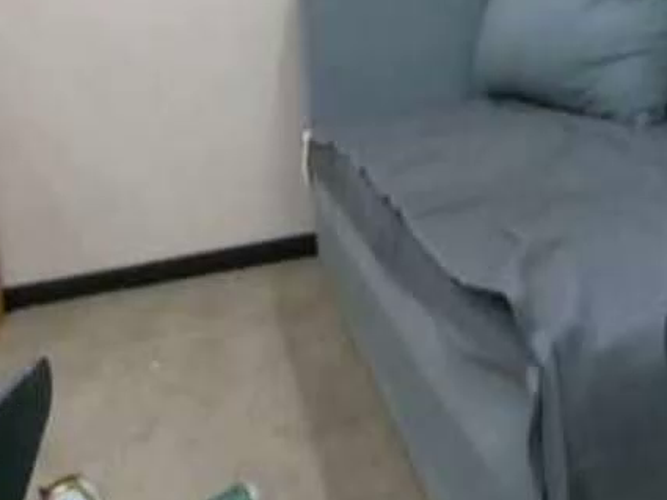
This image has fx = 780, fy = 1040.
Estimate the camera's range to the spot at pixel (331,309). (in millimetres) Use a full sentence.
Seen from the camera, the spot at pixel (331,309) lies at a depth of 1710 mm.
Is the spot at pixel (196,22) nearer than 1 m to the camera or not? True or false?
false
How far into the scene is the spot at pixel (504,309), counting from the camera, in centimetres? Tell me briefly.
The spot at pixel (504,309) sits 60.6 cm from the camera.
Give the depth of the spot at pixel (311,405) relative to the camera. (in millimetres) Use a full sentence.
The spot at pixel (311,405) appears at a camera distance of 1309 mm.
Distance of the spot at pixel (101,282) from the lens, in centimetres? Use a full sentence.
The spot at pixel (101,282) lies at roughly 200.1 cm from the camera.
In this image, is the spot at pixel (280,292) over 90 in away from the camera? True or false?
false
